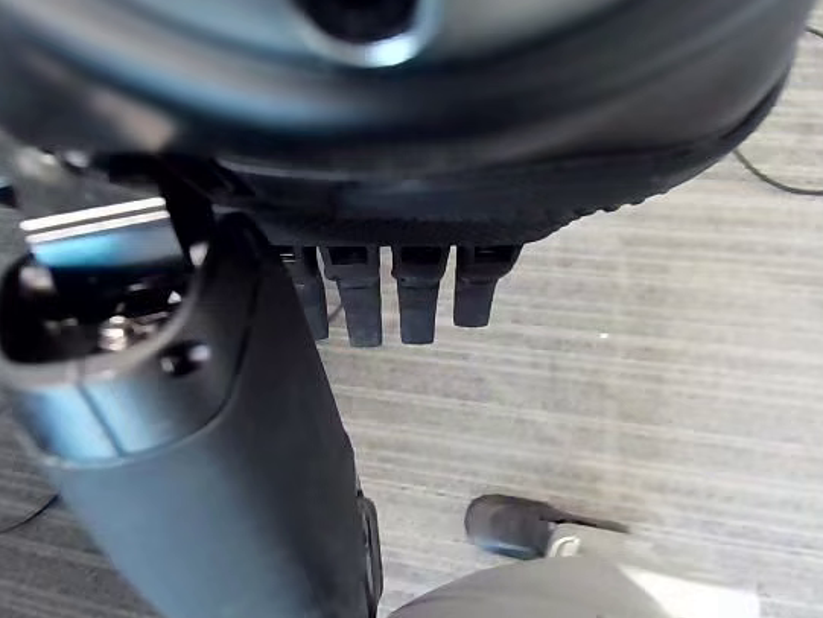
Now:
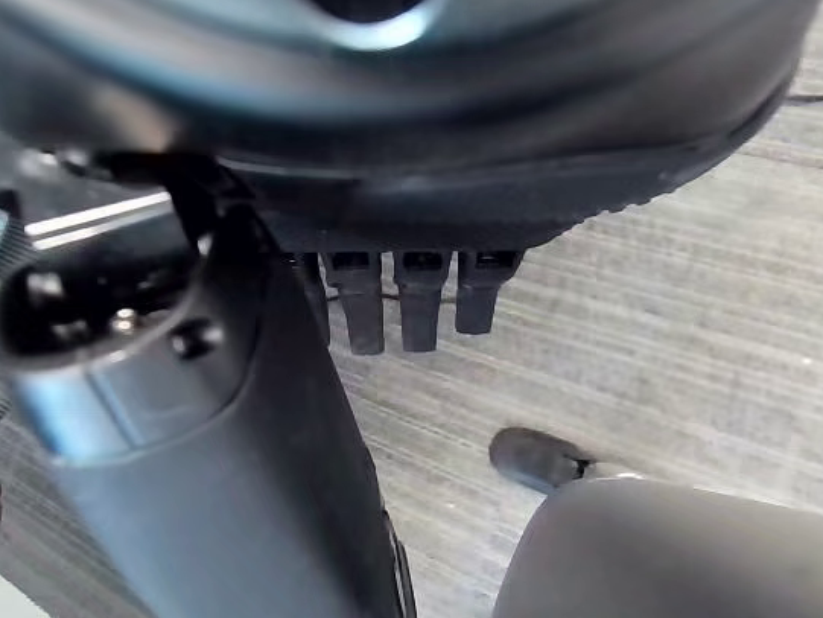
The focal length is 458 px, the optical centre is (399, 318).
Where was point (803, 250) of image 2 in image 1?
[591, 243]
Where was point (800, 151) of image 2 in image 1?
hidden
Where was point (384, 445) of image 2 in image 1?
hidden
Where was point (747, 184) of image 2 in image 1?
hidden
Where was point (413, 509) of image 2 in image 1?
hidden
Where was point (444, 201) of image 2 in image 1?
on the gripper
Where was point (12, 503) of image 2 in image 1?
out of view
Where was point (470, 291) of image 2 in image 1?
on the gripper
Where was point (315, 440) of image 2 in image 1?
on the gripper
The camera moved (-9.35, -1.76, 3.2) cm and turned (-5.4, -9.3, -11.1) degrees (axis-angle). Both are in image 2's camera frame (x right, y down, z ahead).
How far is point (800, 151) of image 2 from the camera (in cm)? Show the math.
Same point in image 1: hidden, so can't triangulate
Depth ≈ 54.7 cm
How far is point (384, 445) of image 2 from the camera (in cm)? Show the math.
Same point in image 1: hidden, so can't triangulate
Depth ≈ 68.6 cm
